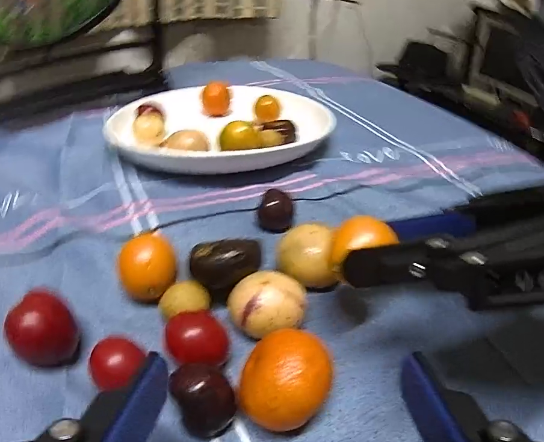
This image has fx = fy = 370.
How far is the point at [210, 58] from me, looking through this camera? Reply in plain English.
It's roughly 45.8 inches from the lens.
How far is the point at [266, 202] from me, looking through this camera? Reply in plain English.
It's roughly 10.6 inches from the lens.
How far is the point at [257, 47] from me, looking through this camera? Reply in plain English.
It's roughly 47.5 inches from the lens.
How far is the point at [374, 339] from me, looking through this camera? Reply in plain English.
It's roughly 7.6 inches from the lens.
How far is the point at [463, 207] from me, looking through this camera? Reply in plain English.
It's roughly 7.2 inches from the lens.
